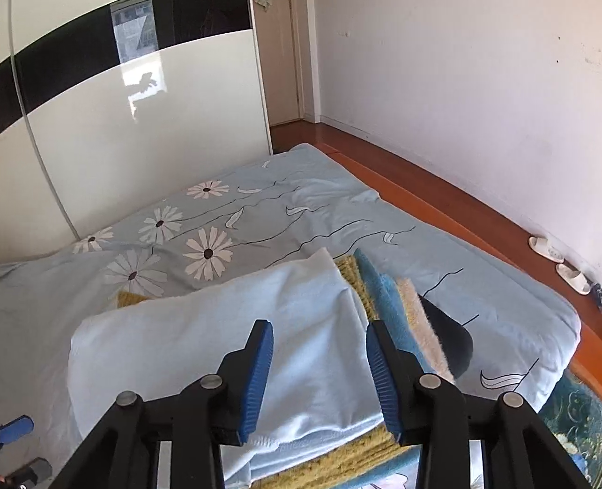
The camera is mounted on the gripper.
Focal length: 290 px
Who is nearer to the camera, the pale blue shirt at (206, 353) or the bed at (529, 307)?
the pale blue shirt
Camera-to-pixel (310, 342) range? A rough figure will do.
about 196 millimeters
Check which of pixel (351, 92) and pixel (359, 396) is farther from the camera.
pixel (351, 92)
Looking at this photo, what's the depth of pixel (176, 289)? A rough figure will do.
about 588 millimeters
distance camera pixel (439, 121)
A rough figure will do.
about 1520 millimeters
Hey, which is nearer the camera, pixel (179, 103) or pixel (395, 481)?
pixel (395, 481)
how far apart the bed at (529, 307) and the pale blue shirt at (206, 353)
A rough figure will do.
about 523 millimeters
